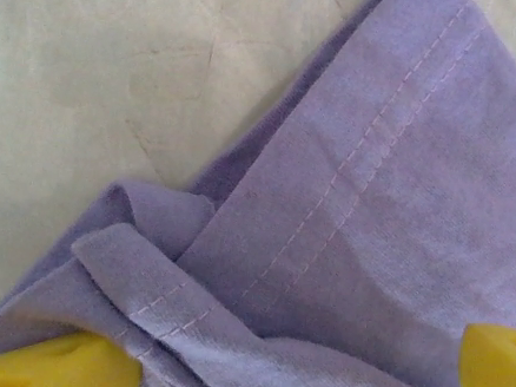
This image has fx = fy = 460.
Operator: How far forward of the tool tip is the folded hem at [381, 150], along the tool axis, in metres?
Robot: 0.028 m
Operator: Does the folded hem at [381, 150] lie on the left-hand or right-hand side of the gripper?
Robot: right
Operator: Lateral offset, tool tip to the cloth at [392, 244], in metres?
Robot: right: 0.023 m
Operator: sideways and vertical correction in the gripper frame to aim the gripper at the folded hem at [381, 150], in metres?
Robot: right: 0.020 m, up: 0.031 m
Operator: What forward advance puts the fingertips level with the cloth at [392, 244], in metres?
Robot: 0.022 m
